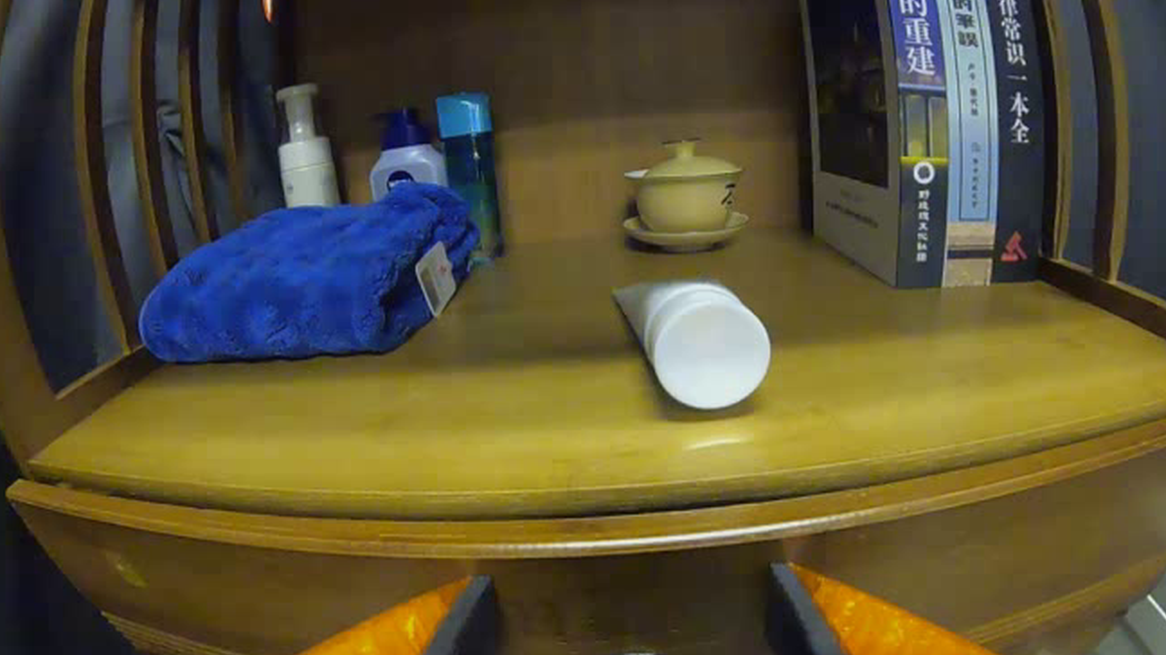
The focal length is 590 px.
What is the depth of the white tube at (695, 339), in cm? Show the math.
True span ≈ 3.8 cm
Edges: (646, 362), (754, 313)
Span in the image = sqrt((754 - 646)^2 + (362 - 313)^2) = 119 px
Distance from the camera = focal length * true span / span in the image = 590 * 3.8 / 119 = 18.8 cm
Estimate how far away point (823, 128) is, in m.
0.386
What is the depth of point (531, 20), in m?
0.415
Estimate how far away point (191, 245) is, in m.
0.314
